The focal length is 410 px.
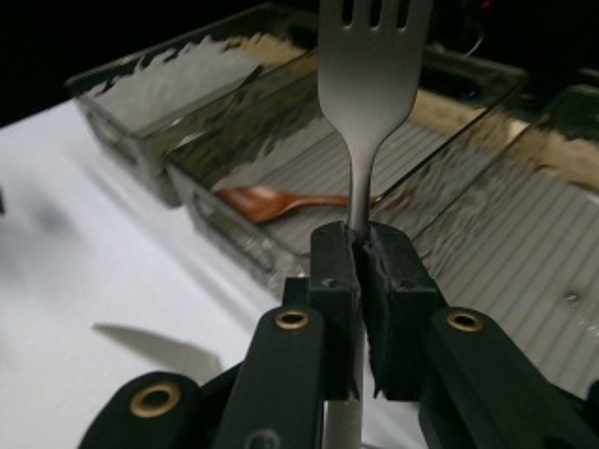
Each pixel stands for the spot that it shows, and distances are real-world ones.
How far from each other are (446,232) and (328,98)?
19.1cm

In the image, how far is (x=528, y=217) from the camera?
1.022 feet

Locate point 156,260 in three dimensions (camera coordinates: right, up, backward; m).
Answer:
(-0.114, -0.029, -0.327)

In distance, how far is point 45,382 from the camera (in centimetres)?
26.6

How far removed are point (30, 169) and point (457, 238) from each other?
43.5 centimetres

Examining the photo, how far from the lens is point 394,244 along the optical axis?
0.281 feet

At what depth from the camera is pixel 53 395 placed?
25.8cm

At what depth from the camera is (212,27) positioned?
18.76 inches

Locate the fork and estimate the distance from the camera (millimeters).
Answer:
(365,88), 83 millimeters

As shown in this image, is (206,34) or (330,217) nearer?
(330,217)

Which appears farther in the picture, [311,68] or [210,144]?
[311,68]

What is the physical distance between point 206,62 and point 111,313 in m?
0.324

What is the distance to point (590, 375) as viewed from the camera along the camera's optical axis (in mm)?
226

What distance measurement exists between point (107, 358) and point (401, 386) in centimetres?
25.3

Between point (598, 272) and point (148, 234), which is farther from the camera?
point (148, 234)

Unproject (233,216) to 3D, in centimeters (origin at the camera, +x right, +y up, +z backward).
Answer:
(-4.0, 0.5, -24.9)

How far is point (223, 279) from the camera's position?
1.002 ft

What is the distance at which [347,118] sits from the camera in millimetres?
85
